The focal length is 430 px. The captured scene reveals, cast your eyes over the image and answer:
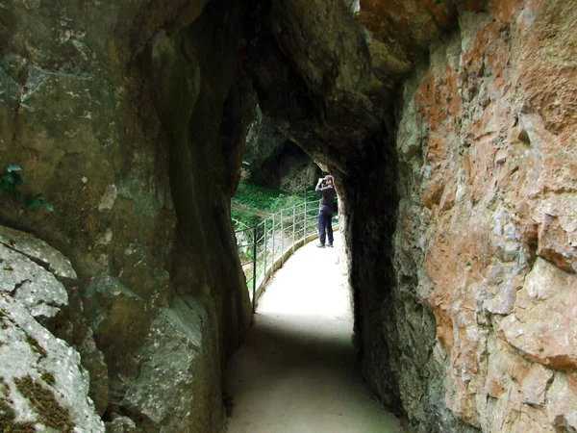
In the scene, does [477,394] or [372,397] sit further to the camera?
[372,397]

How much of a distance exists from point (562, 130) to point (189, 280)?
3245 millimetres

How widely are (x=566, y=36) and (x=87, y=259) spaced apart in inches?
123

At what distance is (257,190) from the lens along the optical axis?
65.3 feet

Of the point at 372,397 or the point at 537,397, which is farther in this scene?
the point at 372,397

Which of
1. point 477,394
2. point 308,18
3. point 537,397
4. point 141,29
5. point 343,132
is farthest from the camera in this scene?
point 343,132

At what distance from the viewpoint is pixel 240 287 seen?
7414mm

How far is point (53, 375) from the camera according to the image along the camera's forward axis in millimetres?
2109

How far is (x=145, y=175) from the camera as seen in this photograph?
11.4ft

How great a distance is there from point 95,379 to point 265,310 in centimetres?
642

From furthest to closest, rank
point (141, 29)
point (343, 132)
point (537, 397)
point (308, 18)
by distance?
point (343, 132) → point (308, 18) → point (141, 29) → point (537, 397)

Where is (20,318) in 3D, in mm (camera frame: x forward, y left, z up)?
(2209, 1392, -527)

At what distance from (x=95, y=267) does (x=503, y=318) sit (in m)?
2.67

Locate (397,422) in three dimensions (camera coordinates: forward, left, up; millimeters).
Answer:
(4676, -1200, -2269)

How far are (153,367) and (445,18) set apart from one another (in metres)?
3.44

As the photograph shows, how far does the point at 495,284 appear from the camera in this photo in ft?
8.59

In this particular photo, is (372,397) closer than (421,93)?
No

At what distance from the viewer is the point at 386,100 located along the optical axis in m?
4.60

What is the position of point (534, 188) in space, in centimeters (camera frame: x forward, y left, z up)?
(223, -129, 15)

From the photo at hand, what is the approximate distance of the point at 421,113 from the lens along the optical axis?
12.1ft

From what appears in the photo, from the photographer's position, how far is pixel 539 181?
7.17 feet

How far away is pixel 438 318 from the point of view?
11.2 ft

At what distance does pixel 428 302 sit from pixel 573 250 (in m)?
1.65
